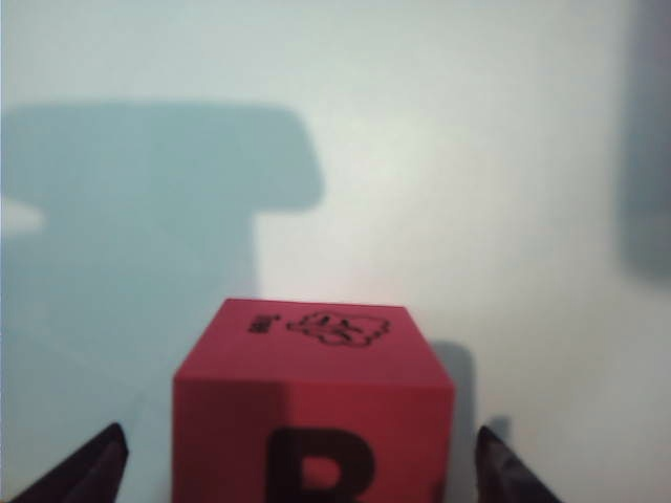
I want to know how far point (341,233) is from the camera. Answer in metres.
Roughly 0.132 metres from the viewpoint.
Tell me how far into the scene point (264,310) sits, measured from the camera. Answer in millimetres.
Somewhere near 124 millimetres.
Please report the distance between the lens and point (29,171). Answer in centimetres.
About 12.4 centimetres.
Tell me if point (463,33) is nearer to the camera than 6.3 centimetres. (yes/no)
no
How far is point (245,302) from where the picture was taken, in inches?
Estimated at 5.1 inches.
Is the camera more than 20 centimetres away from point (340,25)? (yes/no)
no
